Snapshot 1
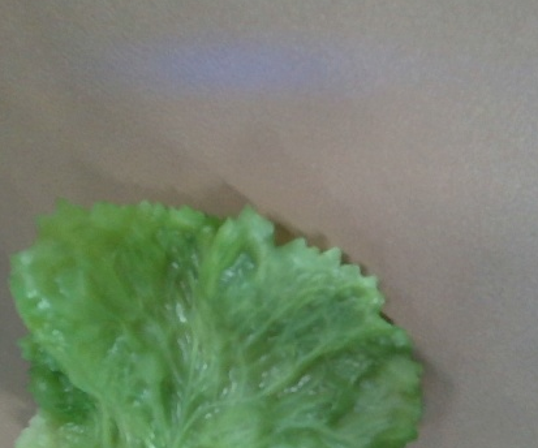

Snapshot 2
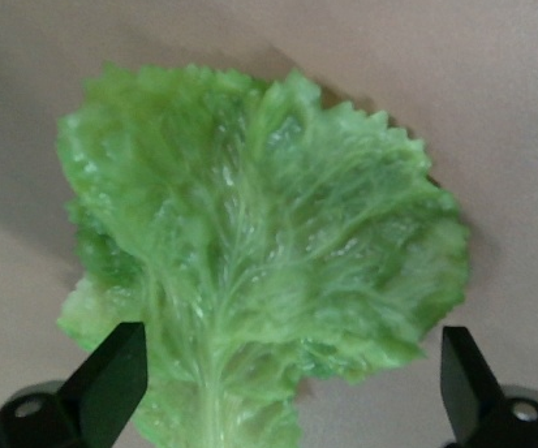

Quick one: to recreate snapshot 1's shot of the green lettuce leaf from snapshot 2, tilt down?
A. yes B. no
B
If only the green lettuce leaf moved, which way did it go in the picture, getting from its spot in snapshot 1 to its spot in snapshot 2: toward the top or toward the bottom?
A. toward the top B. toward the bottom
A
